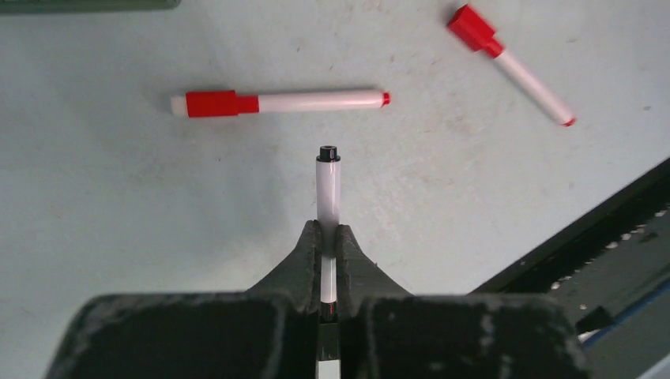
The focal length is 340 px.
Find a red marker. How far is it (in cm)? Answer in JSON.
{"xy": [215, 103], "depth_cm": 16.4}
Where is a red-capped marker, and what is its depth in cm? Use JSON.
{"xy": [468, 25], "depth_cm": 18.8}
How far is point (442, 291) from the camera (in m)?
0.226
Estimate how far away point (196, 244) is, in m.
0.185
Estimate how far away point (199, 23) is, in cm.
16.8
